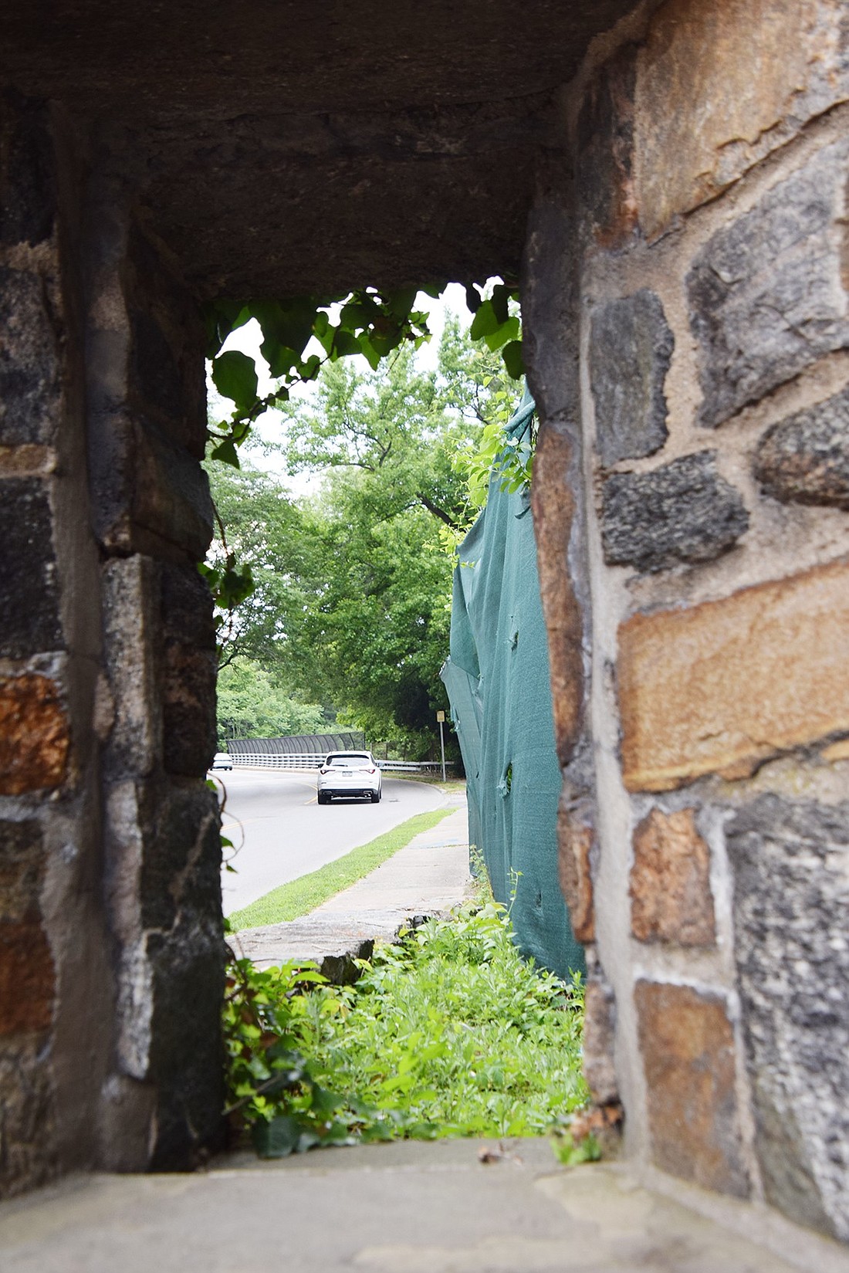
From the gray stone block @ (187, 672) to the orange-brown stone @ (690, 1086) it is 77 centimeters.
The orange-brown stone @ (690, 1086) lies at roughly 140 centimeters from the camera.
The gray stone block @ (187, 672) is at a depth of 172 centimeters.
